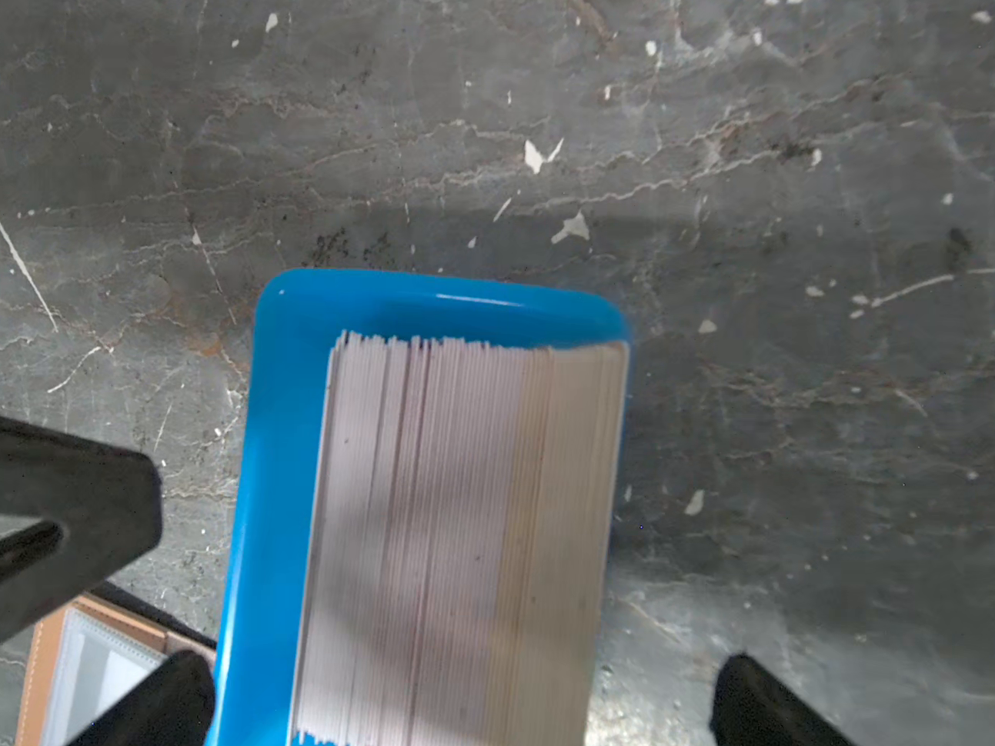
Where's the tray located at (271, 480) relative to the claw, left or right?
To reach the tray located at (271, 480), the hand has to go left.
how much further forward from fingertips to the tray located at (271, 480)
Measured along the approach axis, the fingertips are short of the tray located at (271, 480) by 48 millimetres.
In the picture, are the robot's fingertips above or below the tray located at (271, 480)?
In the picture, the robot's fingertips are below the tray located at (271, 480).
